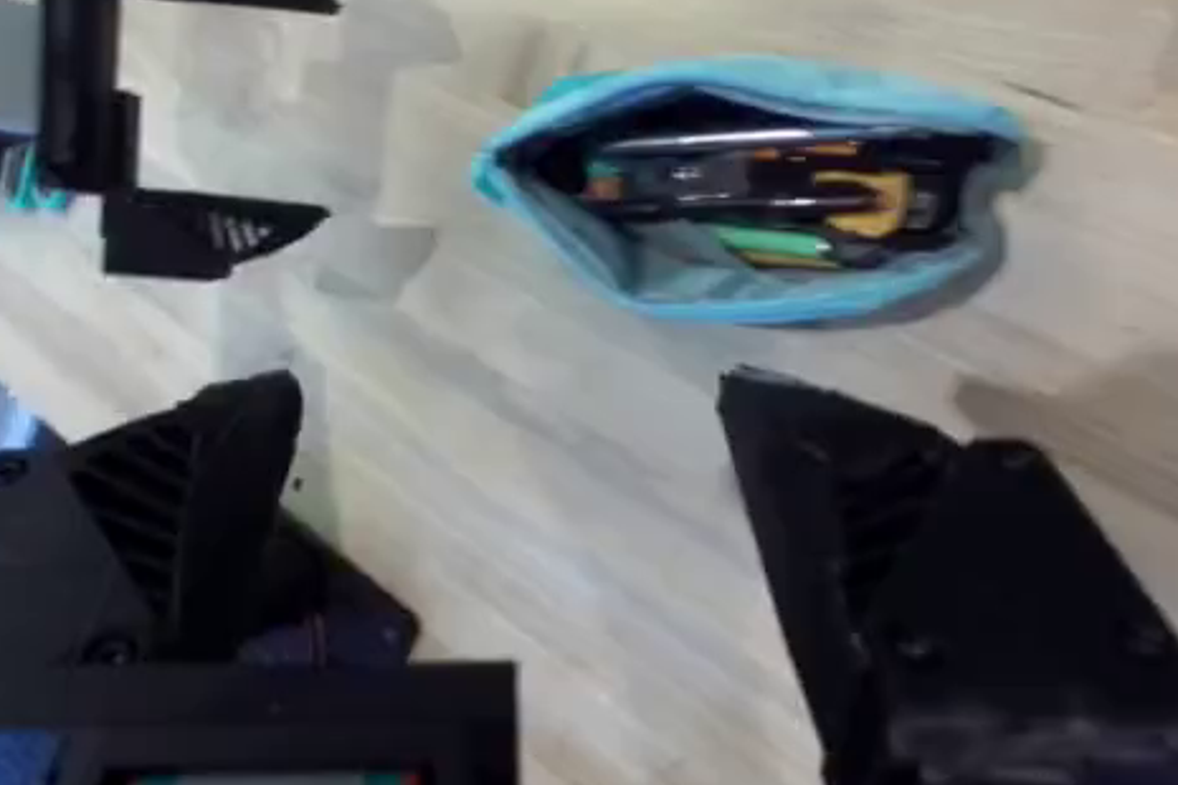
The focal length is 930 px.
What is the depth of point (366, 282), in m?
0.565
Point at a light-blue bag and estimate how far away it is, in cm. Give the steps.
Location: (652, 267)
Endpoints: (477, 189), (1001, 189)
Span in the image = 1001 - 477 = 524 px
True span ≈ 23.1 cm
Distance = focal length · true span / span in the image = 930 · 23.1 / 524 = 41.0 cm
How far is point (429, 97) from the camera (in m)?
0.546
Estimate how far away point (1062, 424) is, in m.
0.380
